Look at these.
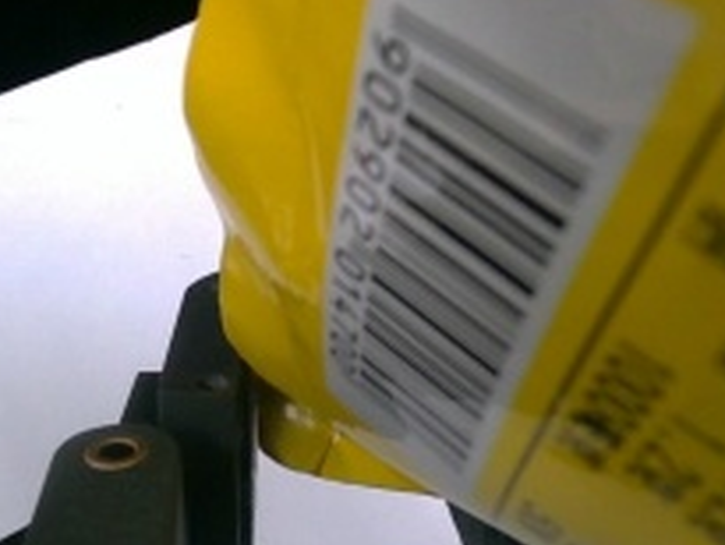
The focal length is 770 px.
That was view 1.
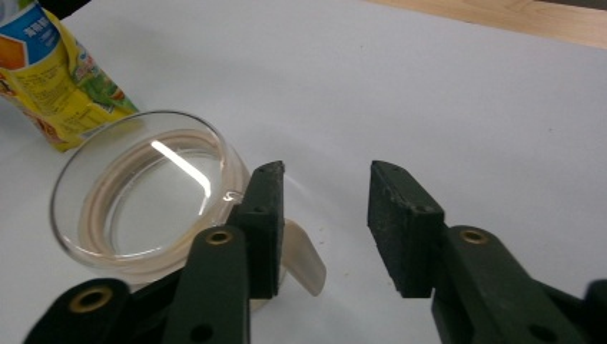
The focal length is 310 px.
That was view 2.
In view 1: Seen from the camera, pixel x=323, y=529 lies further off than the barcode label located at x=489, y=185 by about sixteen centimetres.
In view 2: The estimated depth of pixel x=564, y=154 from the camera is twenty-two centimetres.
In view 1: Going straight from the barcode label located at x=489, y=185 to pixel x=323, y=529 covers eighteen centimetres.
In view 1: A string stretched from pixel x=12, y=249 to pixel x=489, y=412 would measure thirty centimetres.
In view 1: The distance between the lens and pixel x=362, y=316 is seven centimetres.
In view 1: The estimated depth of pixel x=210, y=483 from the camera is eight centimetres.
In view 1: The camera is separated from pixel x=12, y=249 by thirty-one centimetres.
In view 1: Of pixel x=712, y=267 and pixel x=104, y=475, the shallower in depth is pixel x=712, y=267.
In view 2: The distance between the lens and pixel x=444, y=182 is twenty-two centimetres.
